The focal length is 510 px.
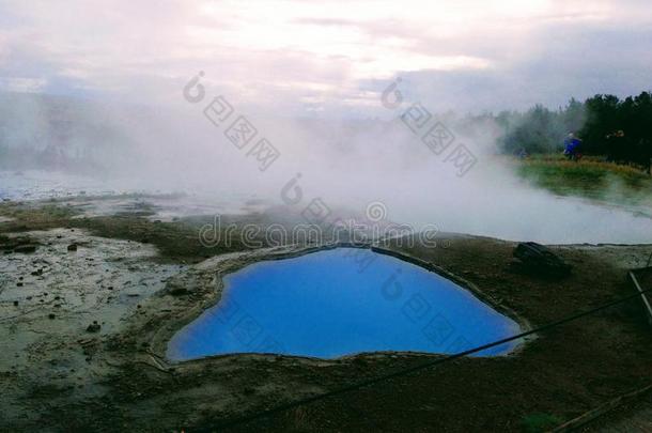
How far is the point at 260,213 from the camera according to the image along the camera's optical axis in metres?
15.8

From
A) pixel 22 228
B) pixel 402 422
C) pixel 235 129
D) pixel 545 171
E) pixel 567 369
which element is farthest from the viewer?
pixel 235 129

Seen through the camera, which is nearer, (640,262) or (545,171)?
(640,262)

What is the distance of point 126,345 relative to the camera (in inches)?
275

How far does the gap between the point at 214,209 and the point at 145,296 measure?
7.91 m

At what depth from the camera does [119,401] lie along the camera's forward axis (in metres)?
5.71

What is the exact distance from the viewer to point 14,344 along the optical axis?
691 cm

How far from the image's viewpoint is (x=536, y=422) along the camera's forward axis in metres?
5.32

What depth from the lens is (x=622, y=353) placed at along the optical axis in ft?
23.6

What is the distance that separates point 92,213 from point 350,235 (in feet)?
25.1

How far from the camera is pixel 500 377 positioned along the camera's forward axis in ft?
21.4

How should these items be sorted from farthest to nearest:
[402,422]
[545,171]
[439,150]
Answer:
[439,150] > [545,171] > [402,422]

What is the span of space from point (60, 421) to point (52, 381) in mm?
909

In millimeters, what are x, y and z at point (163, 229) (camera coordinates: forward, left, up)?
(13117, 4190, -330)

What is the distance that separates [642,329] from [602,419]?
3.28 meters

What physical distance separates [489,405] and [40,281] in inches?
306

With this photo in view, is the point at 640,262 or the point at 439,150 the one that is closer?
the point at 640,262

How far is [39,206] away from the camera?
1550 cm

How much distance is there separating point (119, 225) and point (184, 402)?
8.72 metres

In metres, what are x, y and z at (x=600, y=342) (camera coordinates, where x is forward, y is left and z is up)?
(7.55, -4.05, -1.87)

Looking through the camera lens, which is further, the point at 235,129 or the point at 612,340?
the point at 235,129

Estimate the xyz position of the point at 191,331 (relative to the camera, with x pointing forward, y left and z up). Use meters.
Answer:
(7.68, 2.02, -1.74)

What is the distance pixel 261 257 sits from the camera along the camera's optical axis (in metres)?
11.1
